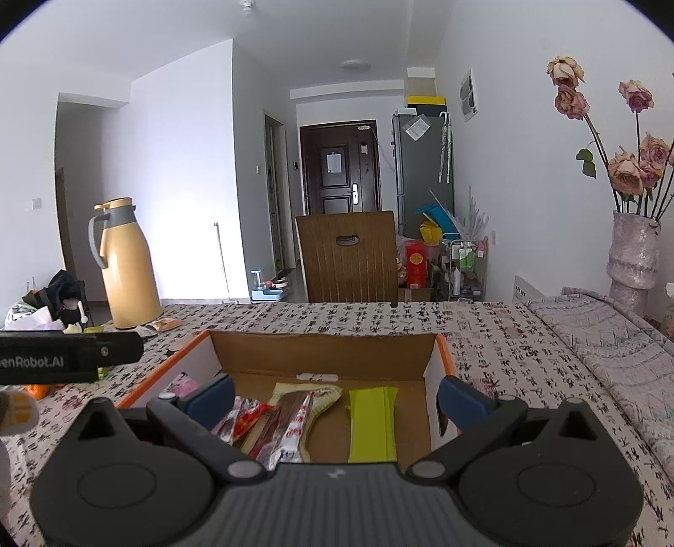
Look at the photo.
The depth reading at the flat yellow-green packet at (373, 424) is 26.9 cm.
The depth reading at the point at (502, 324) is 54.4 cm.
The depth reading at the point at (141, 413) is 7.6 cm.
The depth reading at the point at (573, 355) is 40.2 cm.
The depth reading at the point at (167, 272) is 297.1 cm.
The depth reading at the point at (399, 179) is 283.6 cm.
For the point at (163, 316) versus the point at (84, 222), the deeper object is the point at (84, 222).
